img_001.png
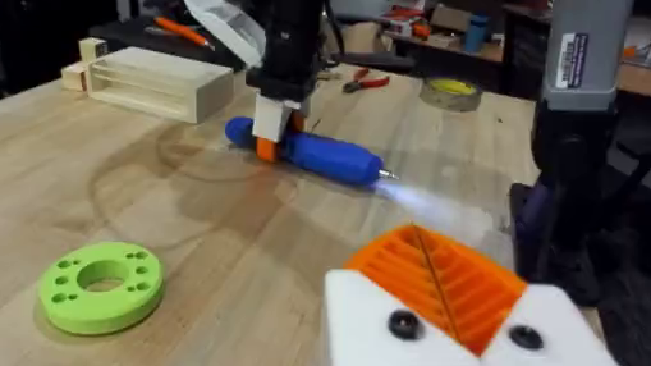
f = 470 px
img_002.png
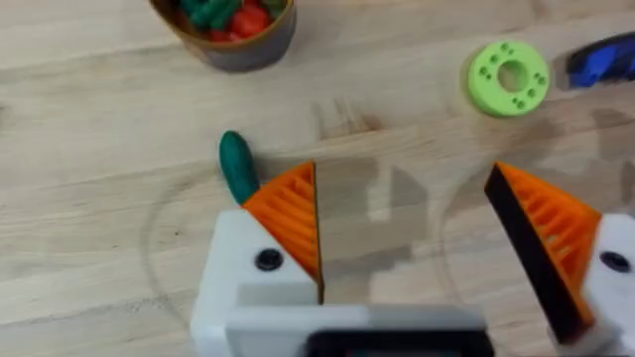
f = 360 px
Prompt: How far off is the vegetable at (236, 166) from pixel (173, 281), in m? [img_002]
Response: 0.144 m

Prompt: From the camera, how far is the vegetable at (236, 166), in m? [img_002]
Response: 0.383 m

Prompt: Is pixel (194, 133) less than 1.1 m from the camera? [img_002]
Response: yep

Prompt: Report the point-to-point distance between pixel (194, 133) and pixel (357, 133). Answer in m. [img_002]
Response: 0.194 m

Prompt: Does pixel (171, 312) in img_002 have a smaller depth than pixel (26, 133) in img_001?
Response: yep

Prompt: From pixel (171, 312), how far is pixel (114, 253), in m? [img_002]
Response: 0.090 m

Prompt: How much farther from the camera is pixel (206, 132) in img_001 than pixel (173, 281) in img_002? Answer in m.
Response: 0.240 m

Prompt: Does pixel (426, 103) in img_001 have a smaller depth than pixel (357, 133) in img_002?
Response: nope

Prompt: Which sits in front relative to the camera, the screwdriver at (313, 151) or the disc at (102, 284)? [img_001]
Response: the disc

